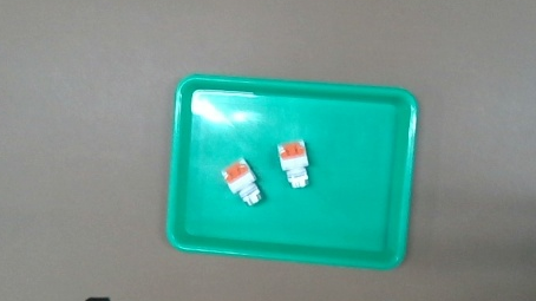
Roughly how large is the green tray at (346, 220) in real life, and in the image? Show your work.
Actual size ≈ 33.9 cm
Edges: (172, 161), (410, 180)
Size in pixels = √((410 - 172)² + (180 - 161)²) = 239 px
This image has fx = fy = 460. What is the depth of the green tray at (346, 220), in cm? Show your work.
Depth = focal length × actual size / size in pixels = 460 × 33.9 / 239 = 65.2 cm
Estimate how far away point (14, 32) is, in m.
0.68
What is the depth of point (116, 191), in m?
0.68
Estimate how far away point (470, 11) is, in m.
0.64
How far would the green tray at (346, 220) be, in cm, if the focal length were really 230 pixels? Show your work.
Depth = focal length × actual size / size in pixels = 230 × 33.9 / 239 = 32.6 cm
